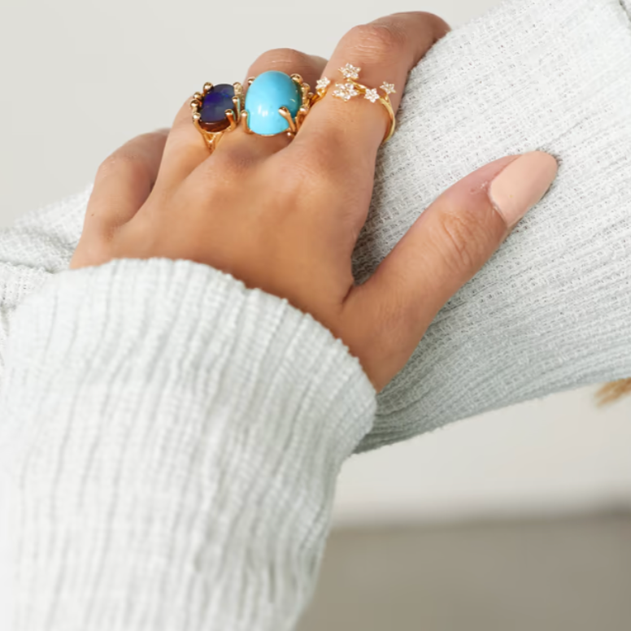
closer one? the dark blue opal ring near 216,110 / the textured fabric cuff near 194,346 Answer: From the camera's viewpoint, the closer of the dark blue opal ring near 216,110 and the textured fabric cuff near 194,346 is the textured fabric cuff.
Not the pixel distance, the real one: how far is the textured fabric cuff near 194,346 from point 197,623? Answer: The direct distance between the textured fabric cuff near 194,346 and point 197,623 works out to 5.6 cm.
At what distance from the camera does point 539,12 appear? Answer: From where the picture was taken, point 539,12 is about 28.6 cm away.
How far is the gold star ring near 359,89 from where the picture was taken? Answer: Measured from the camera, the gold star ring near 359,89 is 29.4 cm away.
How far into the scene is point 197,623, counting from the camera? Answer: From the viewpoint of this photo, point 197,623 is 23.5 cm away.
